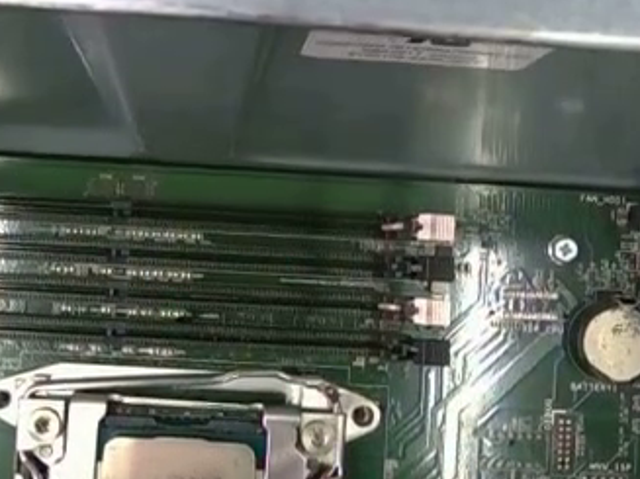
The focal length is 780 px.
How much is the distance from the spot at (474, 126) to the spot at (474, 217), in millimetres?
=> 69 mm.
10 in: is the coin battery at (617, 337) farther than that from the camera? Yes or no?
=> No.
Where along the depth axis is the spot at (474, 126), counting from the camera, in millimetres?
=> 148 mm.
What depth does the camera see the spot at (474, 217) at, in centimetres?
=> 21.4 cm.
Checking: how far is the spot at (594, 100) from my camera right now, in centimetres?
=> 12.5 cm.
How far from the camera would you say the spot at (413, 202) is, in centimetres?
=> 20.9 cm.
